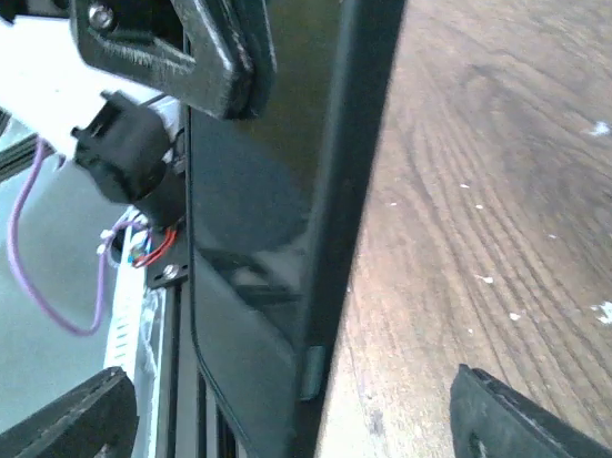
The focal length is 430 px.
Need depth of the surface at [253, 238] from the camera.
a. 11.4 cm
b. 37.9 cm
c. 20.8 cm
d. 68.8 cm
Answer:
a
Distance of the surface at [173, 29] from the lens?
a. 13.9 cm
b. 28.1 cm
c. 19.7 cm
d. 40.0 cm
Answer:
a
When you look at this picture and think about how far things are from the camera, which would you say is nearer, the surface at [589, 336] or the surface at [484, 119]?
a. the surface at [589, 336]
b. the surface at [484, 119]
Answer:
a
